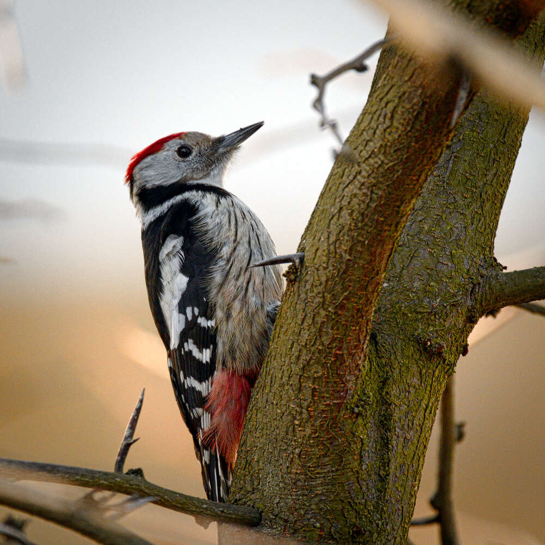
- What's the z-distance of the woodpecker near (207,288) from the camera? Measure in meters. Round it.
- roughly 0.46 meters
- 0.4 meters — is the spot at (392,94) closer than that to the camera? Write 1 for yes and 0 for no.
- 1
